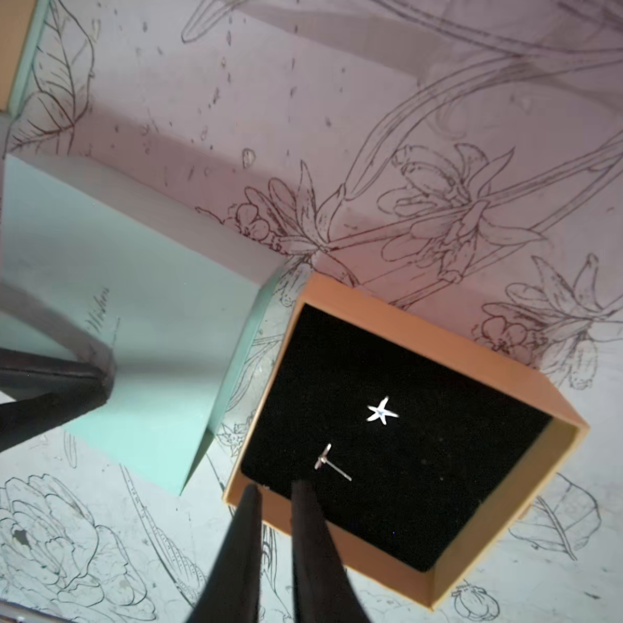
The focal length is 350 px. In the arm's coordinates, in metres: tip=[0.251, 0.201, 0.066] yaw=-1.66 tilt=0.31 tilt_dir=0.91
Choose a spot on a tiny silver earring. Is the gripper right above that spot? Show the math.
Tiny silver earring: pixel (323, 461)
Where the gripper would land: (306, 415)
Error right in the image ~ 0.008 m
Error up in the image ~ -0.018 m
Image right, in the arm's axes = (cos(yaw), sin(yaw)) = (cos(-1.66), sin(-1.66)) = (-0.089, -0.996)
Image up, in the arm's axes = (-sin(yaw), cos(yaw)) = (0.996, -0.089)
Move = error right * image right + error up * image up = 0.008 * (-0.089, -0.996) + (-0.018) * (0.996, -0.089) = (-0.019, -0.006) m
Target = tip + move = (0.251, 0.201) + (-0.019, -0.006) = (0.232, 0.195) m
Distance to move = sqrt((-0.019)**2 + (-0.006)**2) = 0.01992 m
Lined up (within 0.02 m)? 0.01992 < 0.02, so yes
